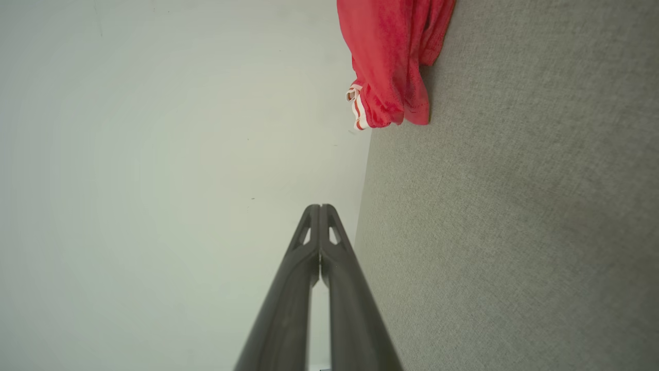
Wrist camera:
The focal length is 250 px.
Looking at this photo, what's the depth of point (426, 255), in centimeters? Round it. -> 22
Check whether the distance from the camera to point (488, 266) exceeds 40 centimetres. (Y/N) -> N
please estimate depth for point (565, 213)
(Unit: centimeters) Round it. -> 11
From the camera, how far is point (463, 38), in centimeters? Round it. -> 17
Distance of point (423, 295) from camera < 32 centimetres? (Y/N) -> Y
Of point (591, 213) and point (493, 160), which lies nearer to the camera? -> point (591, 213)
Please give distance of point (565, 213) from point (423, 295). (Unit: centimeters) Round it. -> 14
